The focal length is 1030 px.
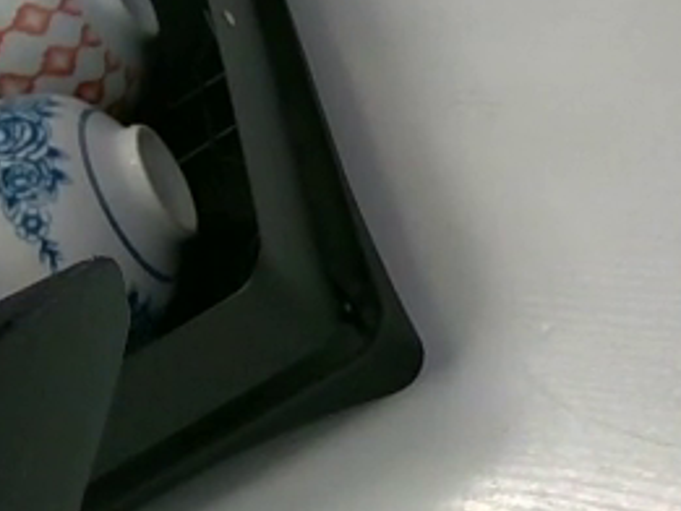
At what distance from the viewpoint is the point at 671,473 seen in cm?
34.6

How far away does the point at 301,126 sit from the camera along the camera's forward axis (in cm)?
44.6

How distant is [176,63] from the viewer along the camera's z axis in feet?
1.82

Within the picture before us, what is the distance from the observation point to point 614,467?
35.9 cm

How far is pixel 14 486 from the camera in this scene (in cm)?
12.0

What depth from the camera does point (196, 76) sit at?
21.30 inches

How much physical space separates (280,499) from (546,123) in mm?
193

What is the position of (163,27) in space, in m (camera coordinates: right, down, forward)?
(-0.099, -0.129, 0.580)

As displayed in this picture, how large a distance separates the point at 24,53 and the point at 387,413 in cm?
21.7

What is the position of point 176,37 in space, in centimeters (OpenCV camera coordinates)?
(-9.0, -12.1, 57.0)

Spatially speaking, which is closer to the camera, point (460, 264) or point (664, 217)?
point (664, 217)

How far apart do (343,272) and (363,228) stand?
36 millimetres

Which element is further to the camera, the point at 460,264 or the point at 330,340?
the point at 460,264

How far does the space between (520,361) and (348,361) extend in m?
0.07

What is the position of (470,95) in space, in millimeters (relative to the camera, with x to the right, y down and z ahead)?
(61, -75, 471)

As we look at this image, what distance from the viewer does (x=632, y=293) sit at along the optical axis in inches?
15.07

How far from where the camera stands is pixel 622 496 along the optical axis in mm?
353

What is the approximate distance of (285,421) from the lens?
0.41m

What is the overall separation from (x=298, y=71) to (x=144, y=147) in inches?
3.96

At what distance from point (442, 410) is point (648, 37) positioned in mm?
182

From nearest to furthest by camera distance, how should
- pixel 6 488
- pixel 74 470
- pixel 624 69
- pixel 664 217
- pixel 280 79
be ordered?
pixel 6 488 → pixel 74 470 → pixel 664 217 → pixel 624 69 → pixel 280 79

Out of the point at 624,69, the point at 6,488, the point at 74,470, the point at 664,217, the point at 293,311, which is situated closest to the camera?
the point at 6,488
